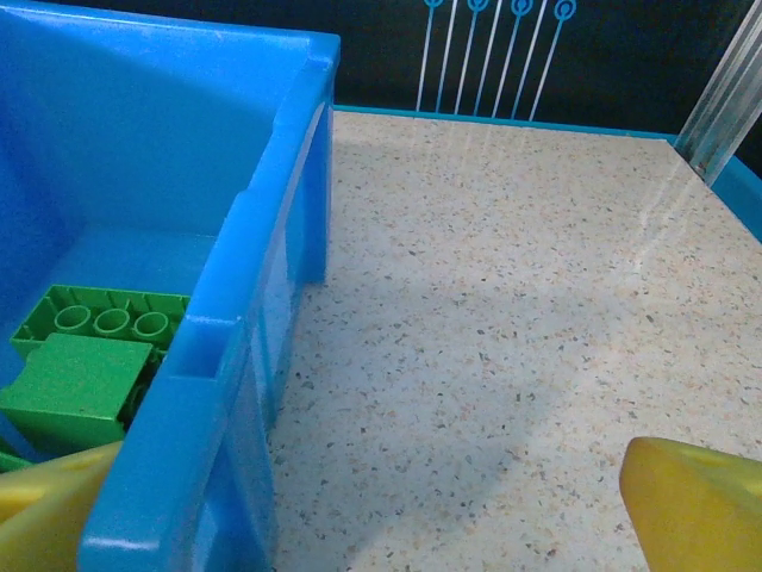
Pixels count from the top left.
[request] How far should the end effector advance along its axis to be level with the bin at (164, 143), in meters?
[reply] 0.164 m
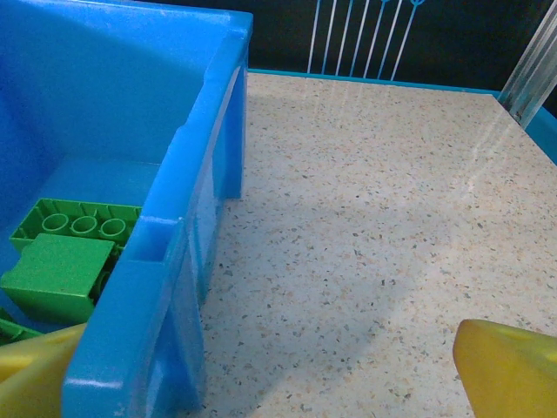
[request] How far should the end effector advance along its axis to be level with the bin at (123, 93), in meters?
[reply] 0.164 m
